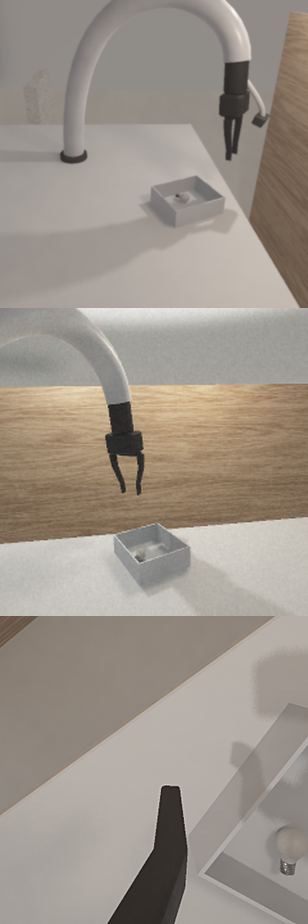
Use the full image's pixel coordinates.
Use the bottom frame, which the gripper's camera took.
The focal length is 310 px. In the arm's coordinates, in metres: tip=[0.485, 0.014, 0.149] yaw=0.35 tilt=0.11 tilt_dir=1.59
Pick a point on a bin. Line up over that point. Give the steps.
Bin: pixel (293, 807)
Where the gripper would land: (192, 727)
Offset right in the image ≈ 0.085 m
Offset up in the image ≈ -0.065 m
Image right, in the arm's axes = (cos(yaw), sin(yaw)) = (cos(0.35), sin(0.35)) = (0.939, 0.343)
Image up, in the arm's axes = (-sin(yaw), cos(yaw)) = (-0.343, 0.939)
Move = offset right × image right + offset up × image up = 0.085 × (0.939, 0.343) + (-0.065) × (-0.343, 0.939) = (0.102, -0.032) m
Goal = tip + move = (0.485, 0.014) + (0.102, -0.032) = (0.587, -0.018) m
Distance to move = √(0.102² + (-0.032)²) = 0.107 m
Lined up before moving (within 0.02 m)? 0.107 ≥ 0.02, so no
